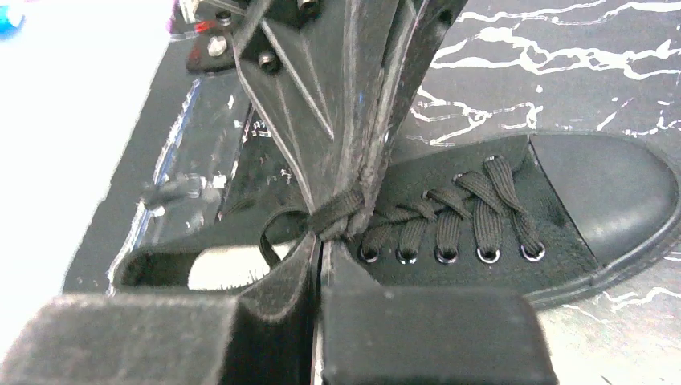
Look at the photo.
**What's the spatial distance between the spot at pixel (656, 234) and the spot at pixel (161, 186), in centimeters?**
I get 28.8 cm.

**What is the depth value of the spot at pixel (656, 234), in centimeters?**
13.2 cm or so.

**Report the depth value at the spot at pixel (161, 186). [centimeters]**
That's 26.1 cm.

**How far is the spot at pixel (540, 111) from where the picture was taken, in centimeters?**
20.9 cm or so.

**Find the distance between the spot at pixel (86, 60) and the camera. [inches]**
Roughly 16.3 in.

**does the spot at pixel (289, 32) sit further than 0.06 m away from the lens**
Yes.

